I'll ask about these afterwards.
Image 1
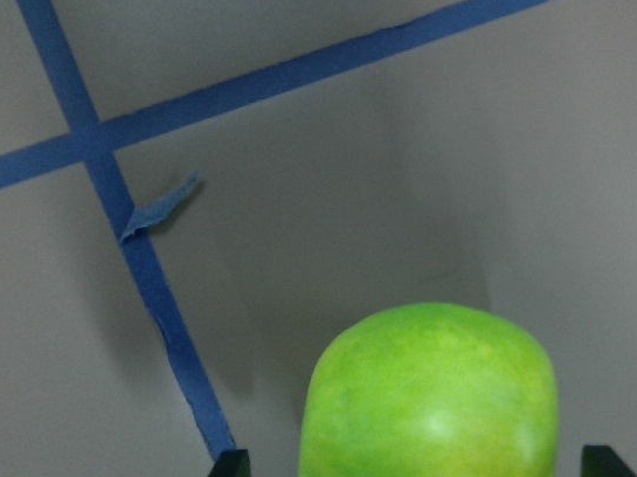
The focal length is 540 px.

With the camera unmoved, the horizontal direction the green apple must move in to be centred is left.
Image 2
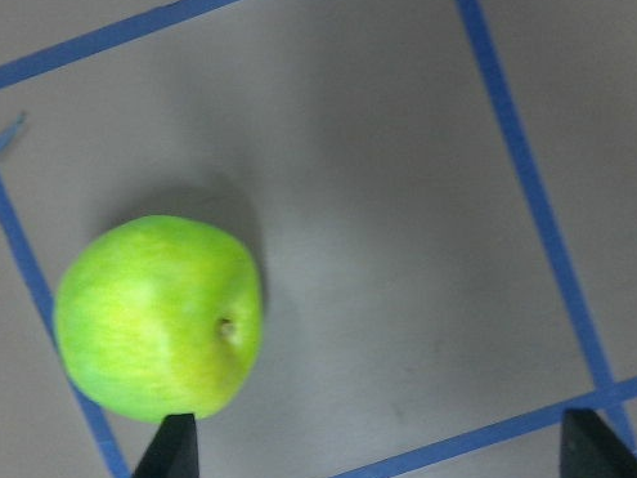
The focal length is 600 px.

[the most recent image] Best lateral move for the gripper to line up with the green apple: left.
